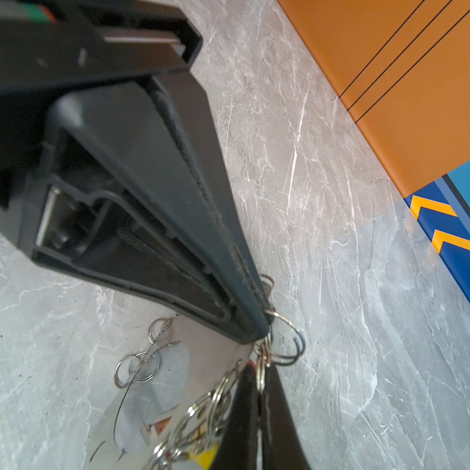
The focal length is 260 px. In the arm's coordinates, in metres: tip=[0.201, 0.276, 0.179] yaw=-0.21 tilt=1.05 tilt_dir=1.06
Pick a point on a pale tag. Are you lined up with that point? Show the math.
Pale tag: pixel (157, 386)
Spot straight below the gripper: (165, 382)
Offset right in the picture ~ -0.006 m
Offset up in the picture ~ -0.002 m
Picture right, in the arm's axes = (cos(yaw), sin(yaw)) = (cos(-0.21), sin(-0.21)) = (0.978, -0.208)
Picture up, in the arm's axes = (-sin(yaw), cos(yaw)) = (0.208, 0.978)
Move = offset right * picture right + offset up * picture up = -0.006 * (0.978, -0.208) + (-0.002) * (0.208, 0.978) = (-0.006, -0.001) m
New position = tip + move = (0.201, 0.276) + (-0.006, -0.001) = (0.195, 0.275) m
Distance to move = sqrt((-0.006)**2 + (-0.001)**2) = 0.006 m
Lined up (within 0.02 m)? 0.006 < 0.02, so yes
